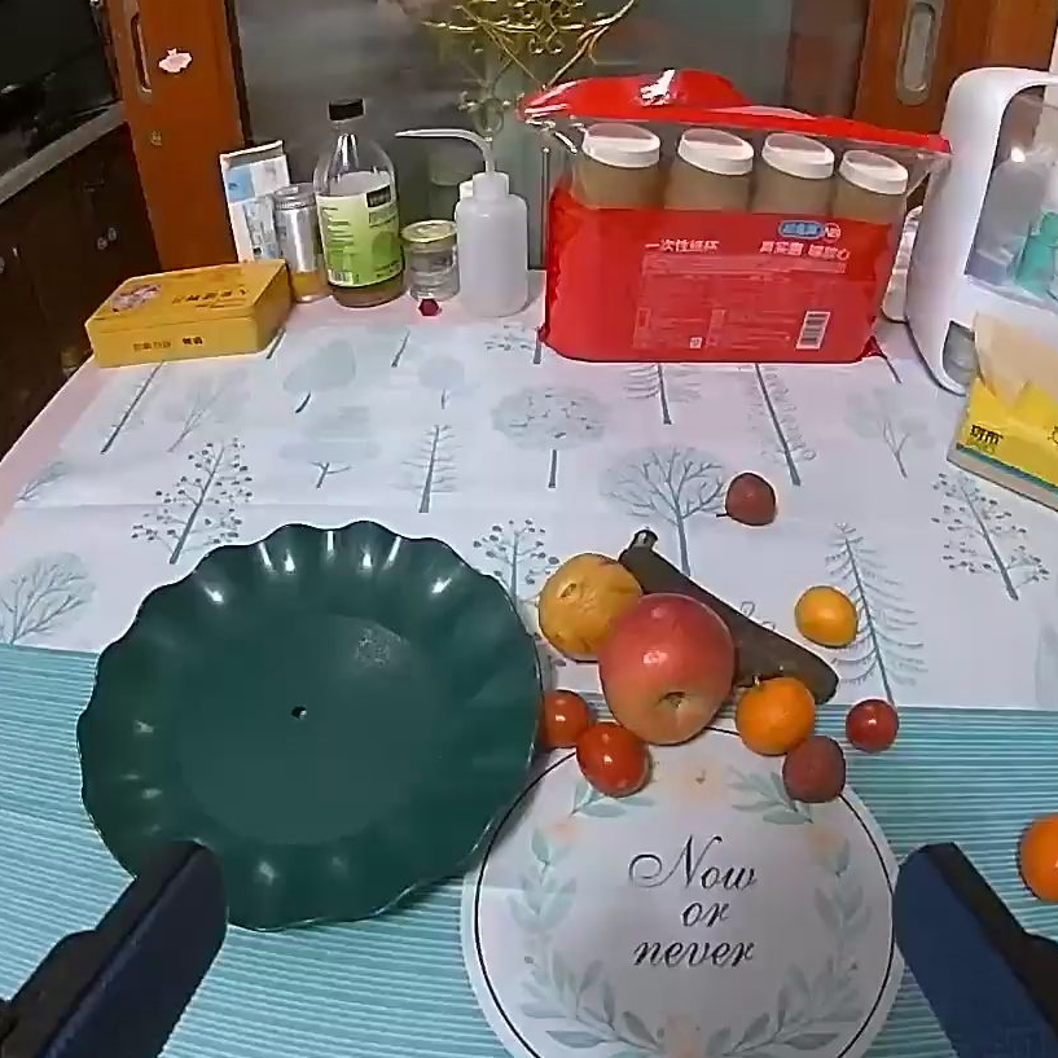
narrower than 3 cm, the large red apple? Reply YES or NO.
NO
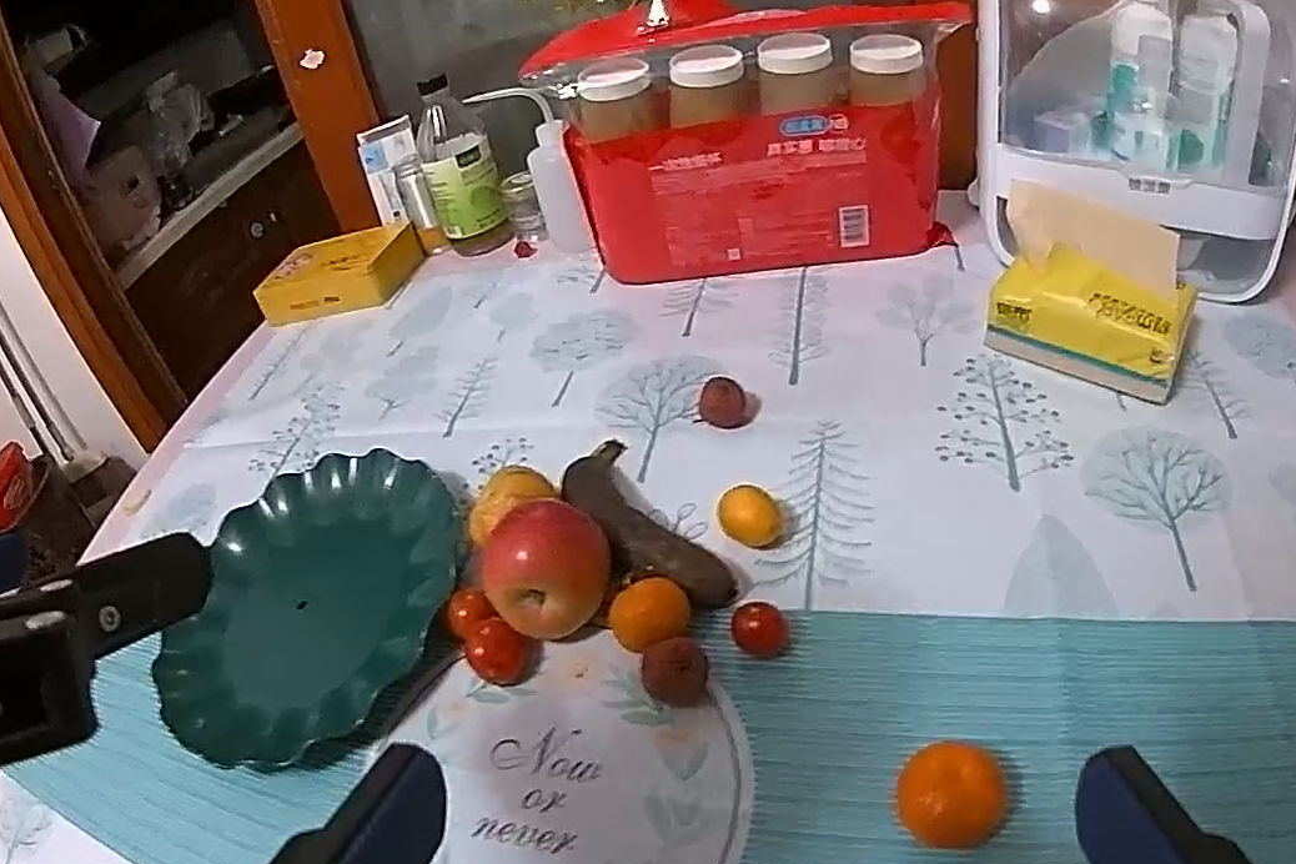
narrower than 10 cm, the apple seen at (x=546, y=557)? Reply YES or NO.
YES
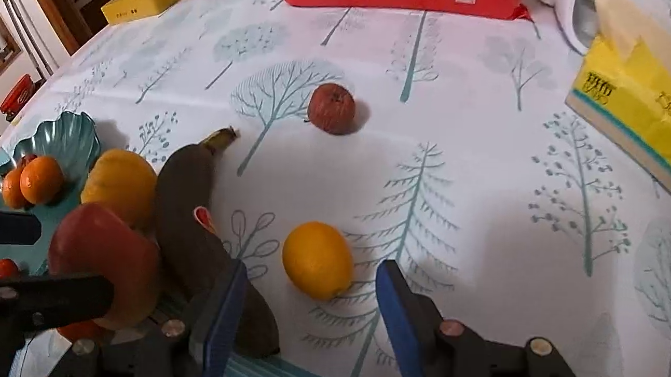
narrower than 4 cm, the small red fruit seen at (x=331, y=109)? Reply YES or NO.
YES
